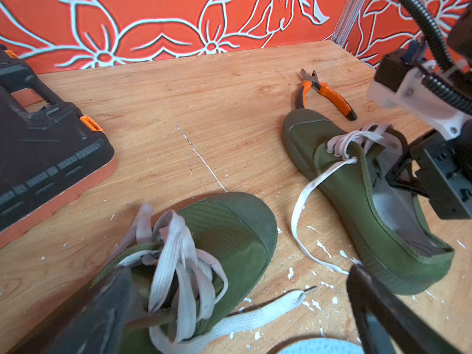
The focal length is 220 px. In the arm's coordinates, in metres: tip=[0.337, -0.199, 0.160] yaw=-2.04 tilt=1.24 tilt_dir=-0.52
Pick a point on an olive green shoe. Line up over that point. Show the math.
Olive green shoe: at (406, 257)
Where the gripper would land: (216, 322)
Gap right in the picture ≈ 0.179 m
Gap up in the picture ≈ 0.049 m
Picture right, in the arm's axes = (cos(yaw), sin(yaw)) = (cos(-2.04), sin(-2.04)) = (-0.452, -0.892)
Picture up, in the arm's axes = (-sin(yaw), cos(yaw)) = (0.892, -0.452)
Move = gap right × picture right + gap up × picture up = 0.179 × (-0.452, -0.892) + 0.049 × (0.892, -0.452) = (-0.037, -0.182) m
Target = tip + move = (0.337, -0.199) + (-0.037, -0.182) = (0.300, -0.381) m
Distance to move = √((-0.037)² + (-0.182)²) = 0.186 m
Lined up before moving (within 0.02 m)? 0.186 ≥ 0.02, so no
